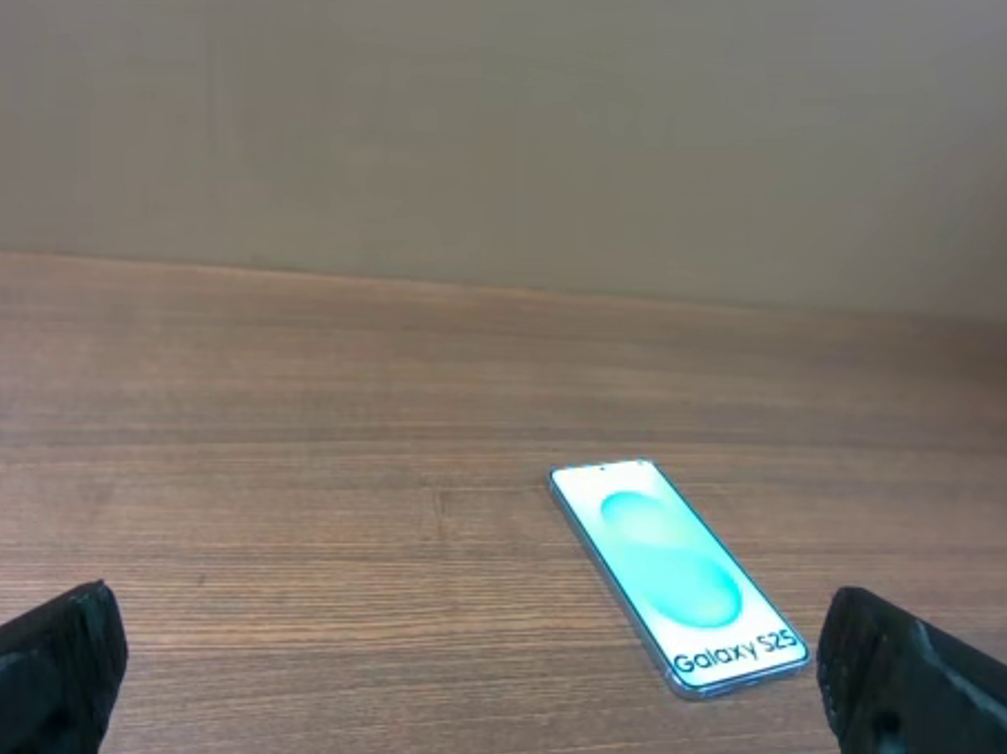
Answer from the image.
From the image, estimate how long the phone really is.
0.142 meters
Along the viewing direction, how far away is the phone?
0.317 meters
